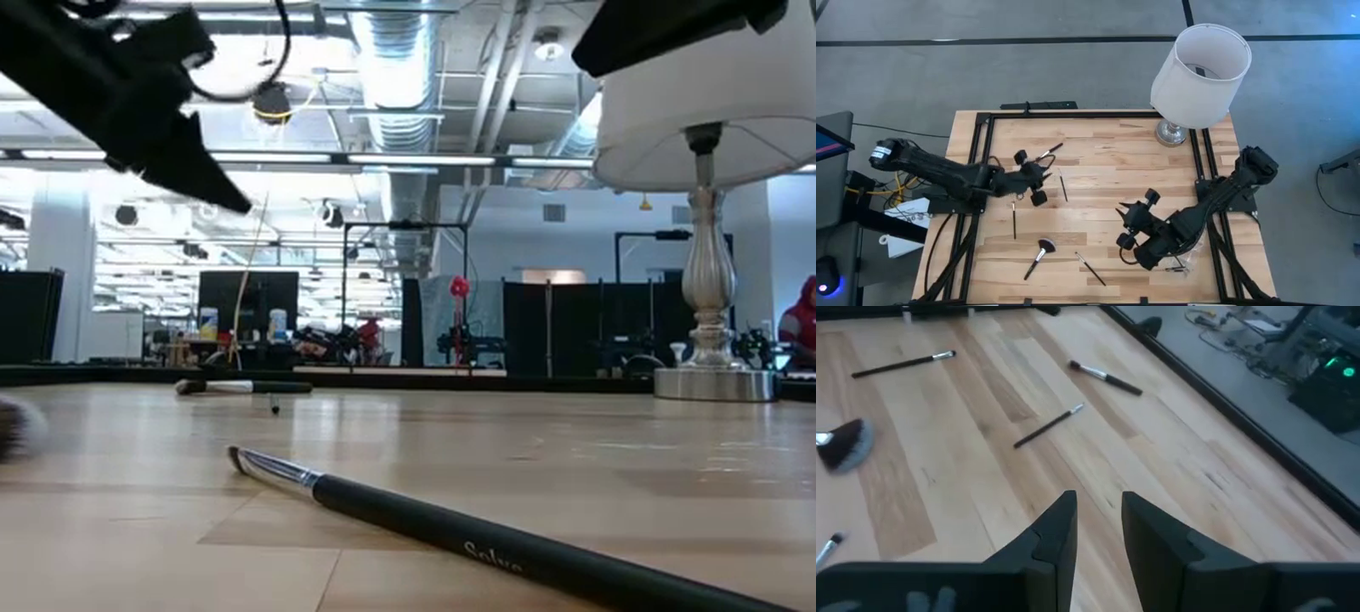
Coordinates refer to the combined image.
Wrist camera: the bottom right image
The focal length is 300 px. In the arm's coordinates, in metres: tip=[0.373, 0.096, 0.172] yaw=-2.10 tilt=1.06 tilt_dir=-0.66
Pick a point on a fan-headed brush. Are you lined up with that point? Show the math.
Fan-headed brush: pixel (839, 440)
Going straight down, the gripper lands at: (1030, 610)
Gap right in the image ≈ -0.215 m
Gap up in the image ≈ 0.145 m
Image right, in the arm's axes = (cos(yaw), sin(yaw)) = (cos(-2.10), sin(-2.10)) = (-0.505, -0.863)
Image up, in the arm's axes = (-sin(yaw), cos(yaw)) = (0.863, -0.505)
Move = gap right × image right + gap up × image up = -0.215 × (-0.505, -0.863) + 0.145 × (0.863, -0.505) = (0.234, 0.112) m
New position = tip + move = (0.373, 0.096) + (0.234, 0.112) = (0.607, 0.208) m
Length of the move = √(0.234² + 0.112²) = 0.259 m
Lined up (within 0.02 m)? 0.259 ≥ 0.02, so no
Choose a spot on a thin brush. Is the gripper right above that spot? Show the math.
Thin brush: pixel (903, 364)
Going straight down, the gripper lands at: (1030, 610)
Gap right in the image ≈ -0.209 m
Gap up in the image ≈ 0.300 m
Image right, in the arm's axes = (cos(yaw), sin(yaw)) = (cos(-2.10), sin(-2.10)) = (-0.505, -0.863)
Image up, in the arm's axes = (-sin(yaw), cos(yaw)) = (0.863, -0.505)
Move = gap right × image right + gap up × image up = -0.209 × (-0.505, -0.863) + 0.300 × (0.863, -0.505) = (0.364, 0.029) m
New position = tip + move = (0.373, 0.096) + (0.364, 0.029) = (0.737, 0.125) m
Length of the move = √(0.364² + 0.029²) = 0.365 m
Lined up (within 0.02 m)? 0.365 ≥ 0.02, so no
